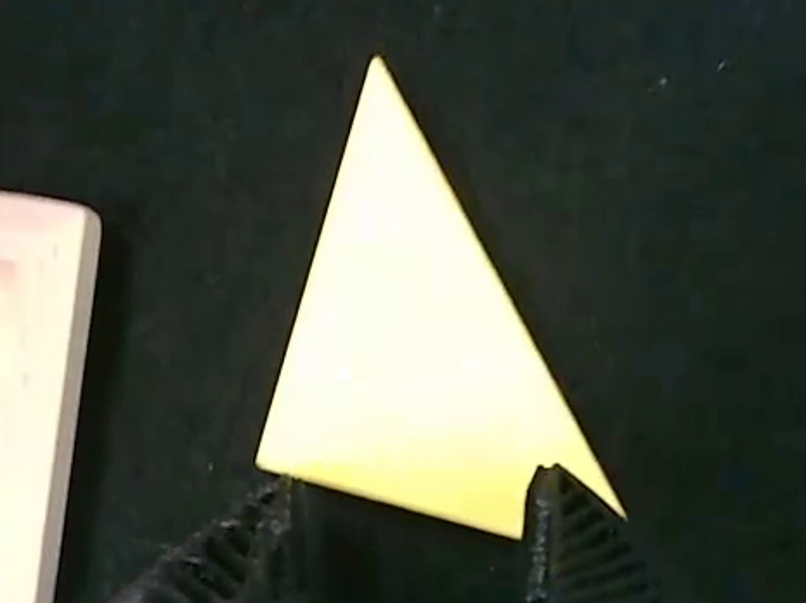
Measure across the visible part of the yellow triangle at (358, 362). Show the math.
True size ≈ 4.6 cm
Endpoints: (269, 410), (502, 285)
Apparent size = √((502 − 269)² + (410 − 285)²) = 264 px
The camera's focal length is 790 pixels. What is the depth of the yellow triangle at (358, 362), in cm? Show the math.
Distance from the camera = focal length × true size / apparent size = 790 × 4.6 / 264 = 13.8 cm
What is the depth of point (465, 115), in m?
0.139
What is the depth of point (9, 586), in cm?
13.1
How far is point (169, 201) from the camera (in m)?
0.135
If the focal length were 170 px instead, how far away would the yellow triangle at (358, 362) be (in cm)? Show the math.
Distance from the camera = focal length × true size / apparent size = 170 × 4.6 / 264 = 3.0 cm
